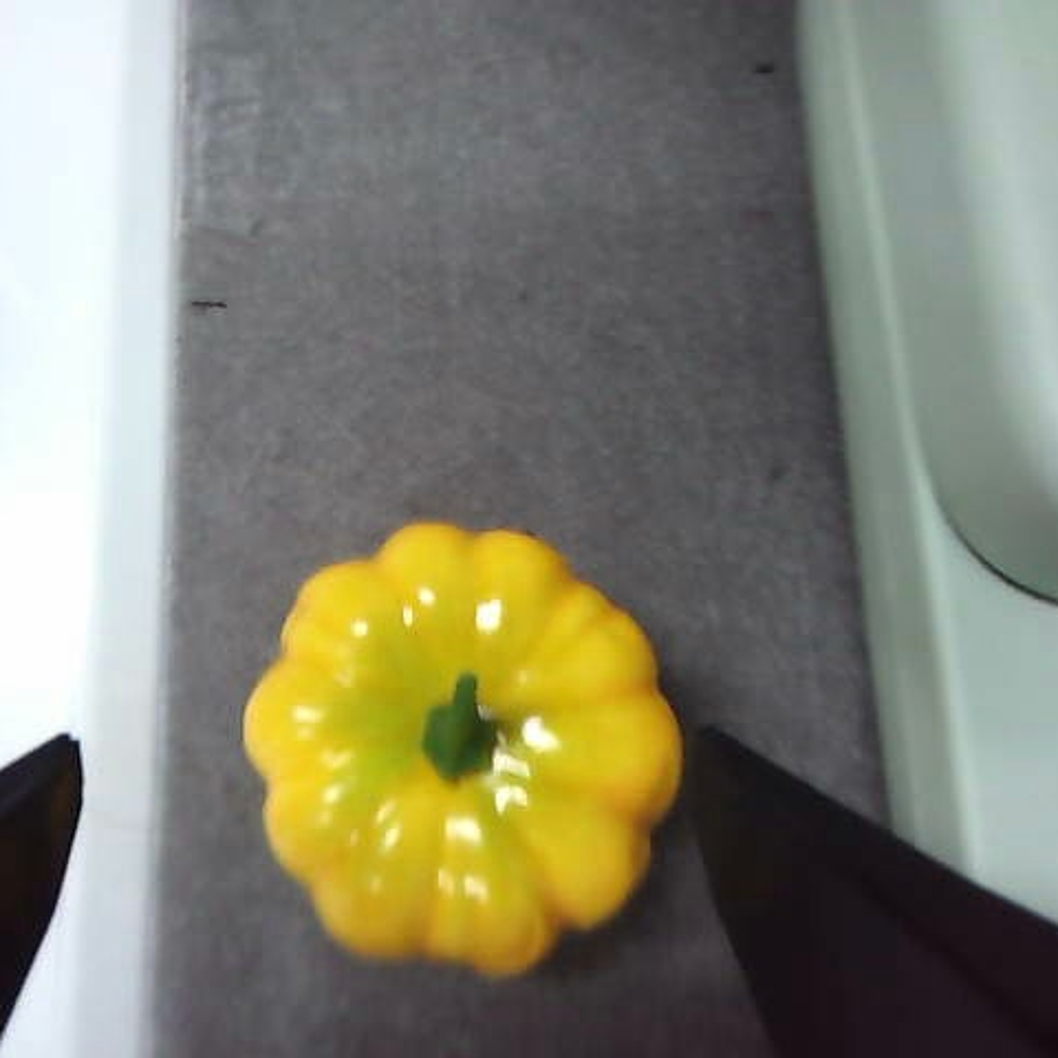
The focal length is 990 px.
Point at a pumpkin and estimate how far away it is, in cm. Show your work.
Pixel: (461, 739)
Edges: (270, 846), (652, 654)
Size in pixels = sqrt((652 - 270)^2 + (846 - 654)^2) = 428 px
True size ≈ 7.6 cm
Depth = focal length * true size / size in pixels = 990 * 7.6 / 428 = 17.6 cm
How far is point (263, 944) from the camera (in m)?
0.21
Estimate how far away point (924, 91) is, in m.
0.17
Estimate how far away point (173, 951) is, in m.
0.21
